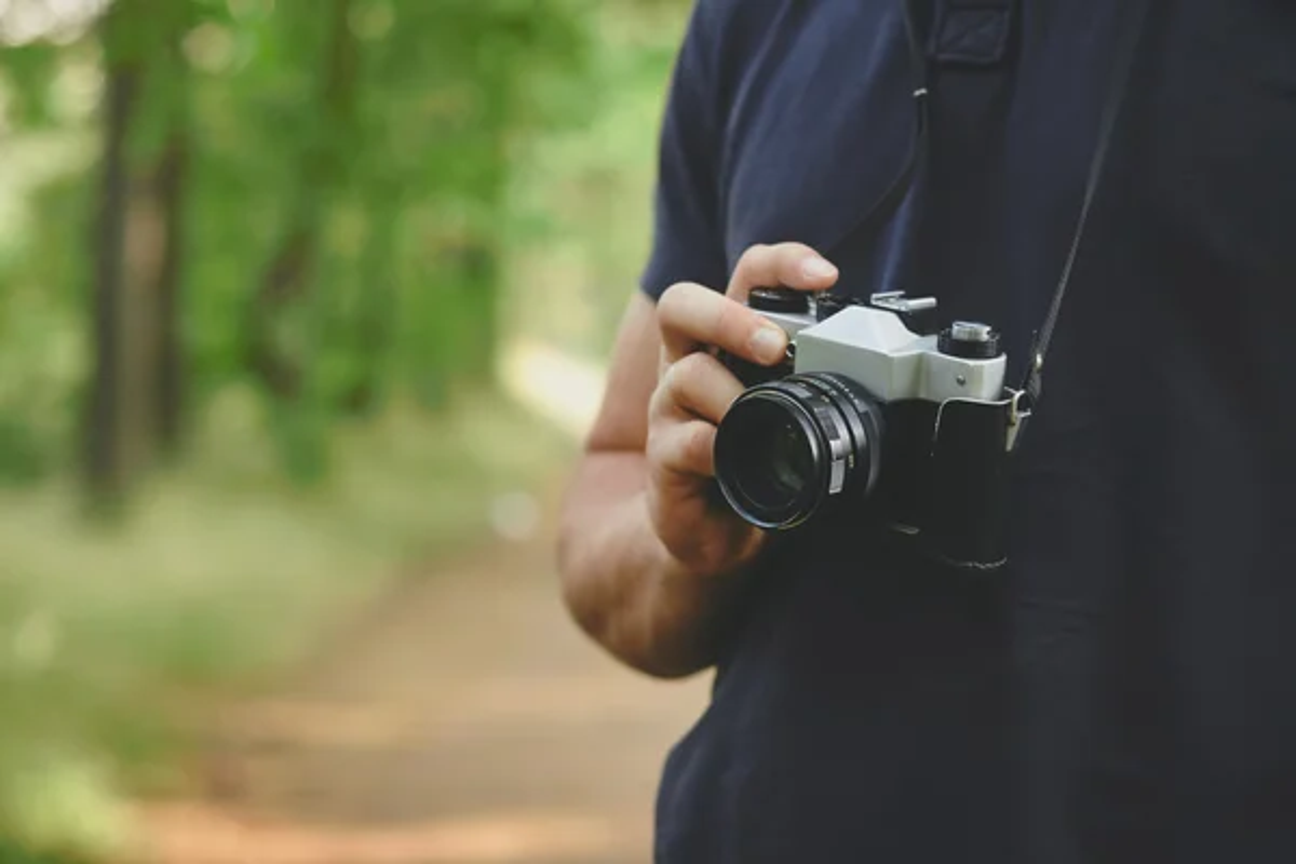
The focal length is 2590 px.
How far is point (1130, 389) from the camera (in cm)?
90.7
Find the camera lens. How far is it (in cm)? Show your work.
Pixel: (798, 448)
Edges: (720, 489), (875, 405)
Span in the image = sqrt((875 - 720)^2 + (489 - 405)^2) = 176 px
Real span ≈ 6.6 cm
Depth = focal length * real span / span in the image = 2590 * 6.6 / 176 = 97.1 cm
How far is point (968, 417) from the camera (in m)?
0.939
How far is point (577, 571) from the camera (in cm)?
115.2
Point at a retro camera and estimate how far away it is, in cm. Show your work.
Pixel: (875, 424)
Edges: (722, 359), (1007, 465)
Span in the image = sqrt((1007 - 722)^2 + (465 - 359)^2) = 304 px
Real span ≈ 11.3 cm
Depth = focal length * real span / span in the image = 2590 * 11.3 / 304 = 96.3 cm
